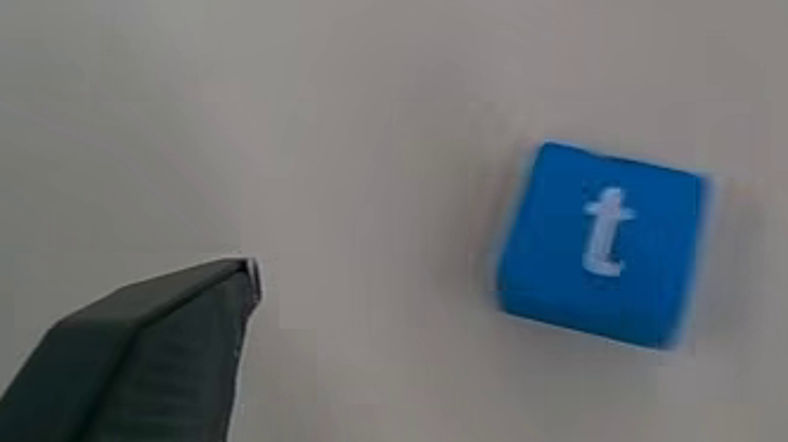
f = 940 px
the blue block physical width - 0.033 m
